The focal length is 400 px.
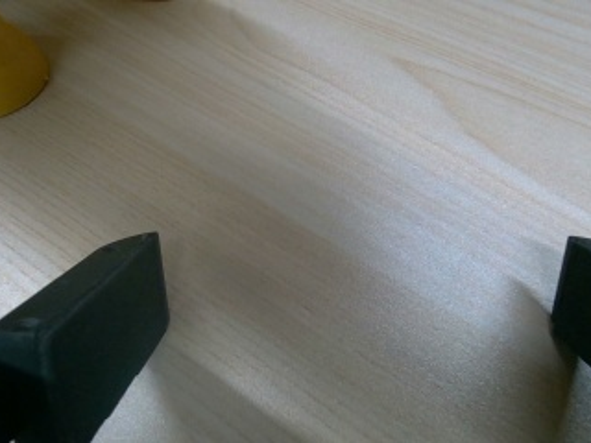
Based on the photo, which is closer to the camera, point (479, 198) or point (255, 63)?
point (479, 198)

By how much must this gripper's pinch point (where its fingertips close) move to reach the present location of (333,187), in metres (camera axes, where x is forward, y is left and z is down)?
(0.002, 0.006, -0.016)

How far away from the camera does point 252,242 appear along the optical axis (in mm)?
108

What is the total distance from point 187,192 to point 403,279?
0.06 metres

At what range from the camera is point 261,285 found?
102 millimetres

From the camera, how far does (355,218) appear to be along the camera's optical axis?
0.11 m

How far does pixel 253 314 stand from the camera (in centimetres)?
9.9

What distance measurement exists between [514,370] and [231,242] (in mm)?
76

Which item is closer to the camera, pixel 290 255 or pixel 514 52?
pixel 290 255

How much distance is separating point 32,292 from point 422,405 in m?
0.10

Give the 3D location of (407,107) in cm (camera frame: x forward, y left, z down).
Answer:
(12.6, -3.6, -3.6)

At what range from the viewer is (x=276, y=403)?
0.09 m

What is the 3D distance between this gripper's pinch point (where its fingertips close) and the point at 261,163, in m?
0.04

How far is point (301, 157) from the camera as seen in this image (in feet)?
0.39

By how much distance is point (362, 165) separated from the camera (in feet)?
0.38

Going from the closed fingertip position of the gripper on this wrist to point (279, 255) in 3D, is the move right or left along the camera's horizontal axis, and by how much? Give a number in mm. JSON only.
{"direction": "left", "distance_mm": 20}

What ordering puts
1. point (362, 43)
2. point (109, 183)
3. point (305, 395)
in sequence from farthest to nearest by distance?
1. point (362, 43)
2. point (109, 183)
3. point (305, 395)

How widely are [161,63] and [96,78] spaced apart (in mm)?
22

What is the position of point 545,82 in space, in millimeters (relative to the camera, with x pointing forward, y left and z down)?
(127, -83, -46)

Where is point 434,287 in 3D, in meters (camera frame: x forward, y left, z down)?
(0.099, -0.035, 0.017)

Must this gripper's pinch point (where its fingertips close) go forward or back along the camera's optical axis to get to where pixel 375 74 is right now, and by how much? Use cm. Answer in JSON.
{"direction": "forward", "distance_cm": 2.1}

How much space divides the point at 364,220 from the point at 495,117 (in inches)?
2.22

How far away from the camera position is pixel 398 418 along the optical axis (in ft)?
0.28

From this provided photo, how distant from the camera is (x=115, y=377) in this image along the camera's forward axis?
69 mm

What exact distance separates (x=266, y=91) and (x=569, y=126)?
9.6cm

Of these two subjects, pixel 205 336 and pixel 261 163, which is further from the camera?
pixel 261 163

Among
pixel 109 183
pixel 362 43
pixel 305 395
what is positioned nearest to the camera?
pixel 305 395
